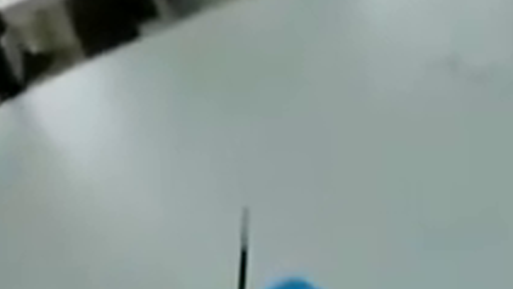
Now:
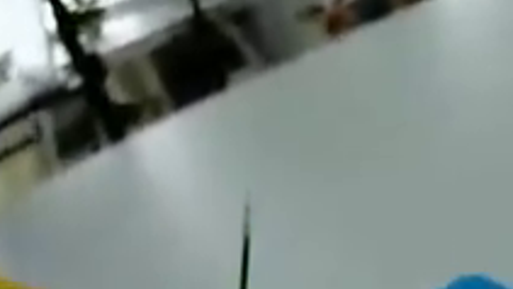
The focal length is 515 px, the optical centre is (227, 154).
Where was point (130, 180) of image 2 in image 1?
[12, 143]
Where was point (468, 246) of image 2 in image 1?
[322, 235]
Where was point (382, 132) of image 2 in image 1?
[260, 103]
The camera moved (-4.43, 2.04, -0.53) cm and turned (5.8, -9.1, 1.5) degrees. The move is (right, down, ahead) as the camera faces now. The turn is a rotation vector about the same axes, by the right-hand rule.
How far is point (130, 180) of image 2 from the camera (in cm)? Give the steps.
Match in image 1: (12, 143)
Lens distortion: too large to triangulate
Depth ~ 61.1 cm
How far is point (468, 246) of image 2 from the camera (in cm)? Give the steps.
Match in image 1: (322, 235)
Lens distortion: too large to triangulate
Depth ~ 30.2 cm
